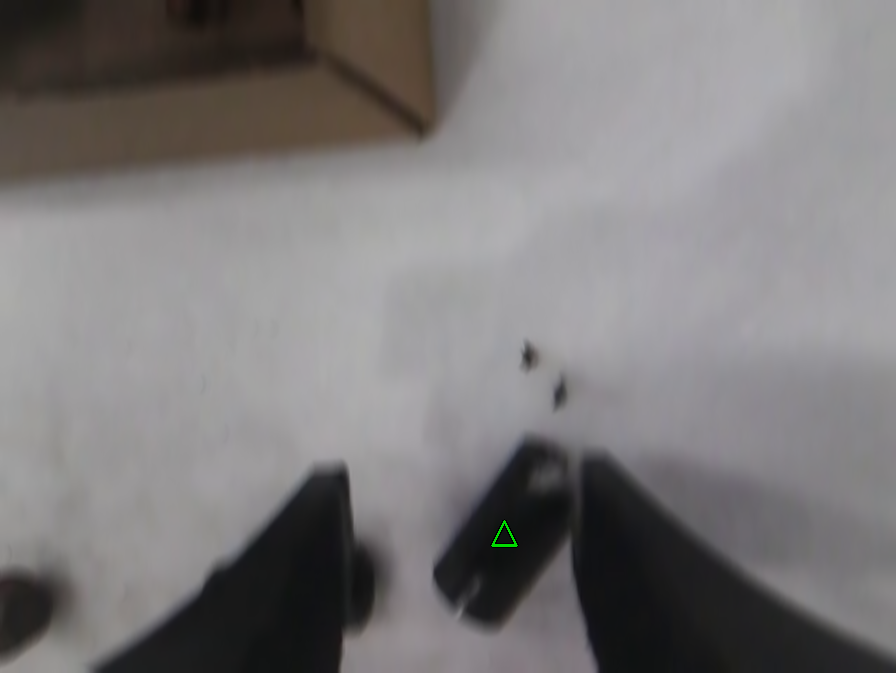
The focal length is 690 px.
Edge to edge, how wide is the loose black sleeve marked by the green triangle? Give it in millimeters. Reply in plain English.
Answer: 17 millimeters, roughly.
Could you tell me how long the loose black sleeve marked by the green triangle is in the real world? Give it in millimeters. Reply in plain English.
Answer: Maybe 36 millimeters.
